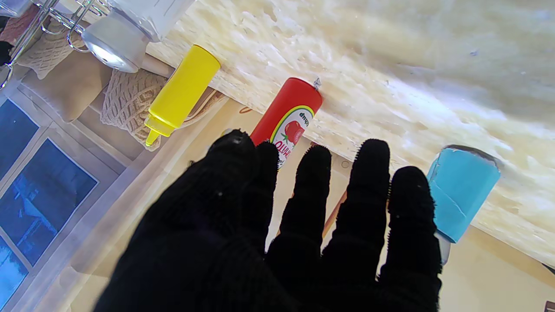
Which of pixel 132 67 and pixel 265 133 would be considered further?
pixel 265 133

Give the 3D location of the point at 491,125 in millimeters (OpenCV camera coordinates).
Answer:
(133, -21, 144)

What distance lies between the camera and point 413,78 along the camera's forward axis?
14.7 cm

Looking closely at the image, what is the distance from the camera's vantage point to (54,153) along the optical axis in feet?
1.849

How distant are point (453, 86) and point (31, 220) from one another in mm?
768

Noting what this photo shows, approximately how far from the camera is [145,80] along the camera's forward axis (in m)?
0.606

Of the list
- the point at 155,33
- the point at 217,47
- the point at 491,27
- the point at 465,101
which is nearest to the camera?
the point at 491,27

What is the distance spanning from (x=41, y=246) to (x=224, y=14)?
0.617 meters

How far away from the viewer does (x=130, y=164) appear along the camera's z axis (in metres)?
0.526

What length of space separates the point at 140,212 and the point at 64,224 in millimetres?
180

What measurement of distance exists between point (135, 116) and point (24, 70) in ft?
1.507

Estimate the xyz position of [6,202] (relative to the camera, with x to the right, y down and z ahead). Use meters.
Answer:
(-0.629, 0.100, 0.541)

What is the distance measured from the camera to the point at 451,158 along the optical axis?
187 millimetres

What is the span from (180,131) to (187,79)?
8.74 inches

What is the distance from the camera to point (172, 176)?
1.640ft

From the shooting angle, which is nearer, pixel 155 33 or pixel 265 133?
pixel 155 33

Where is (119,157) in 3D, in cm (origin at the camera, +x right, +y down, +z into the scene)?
(-35.3, -0.5, 53.5)

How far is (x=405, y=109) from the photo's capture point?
0.183m

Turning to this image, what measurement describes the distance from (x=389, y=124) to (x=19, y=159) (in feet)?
2.703

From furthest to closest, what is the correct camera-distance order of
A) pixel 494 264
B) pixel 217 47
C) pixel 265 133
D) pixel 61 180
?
pixel 61 180, pixel 494 264, pixel 217 47, pixel 265 133

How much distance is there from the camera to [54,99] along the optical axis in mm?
615

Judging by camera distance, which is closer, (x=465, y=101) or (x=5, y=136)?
(x=465, y=101)

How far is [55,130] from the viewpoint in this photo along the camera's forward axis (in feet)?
1.915
